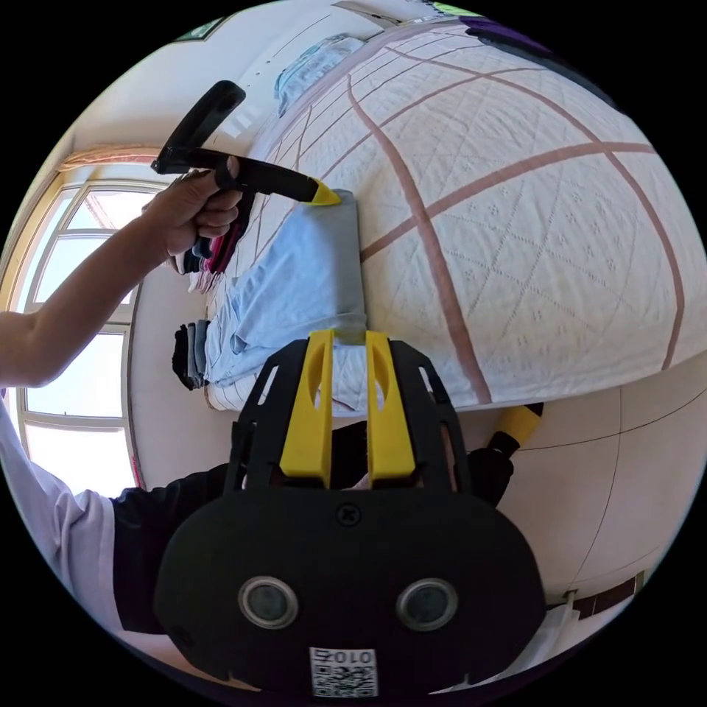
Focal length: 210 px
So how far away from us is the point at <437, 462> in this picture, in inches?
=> roughly 2.4 inches
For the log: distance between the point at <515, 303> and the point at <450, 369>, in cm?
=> roughly 6.8 centimeters
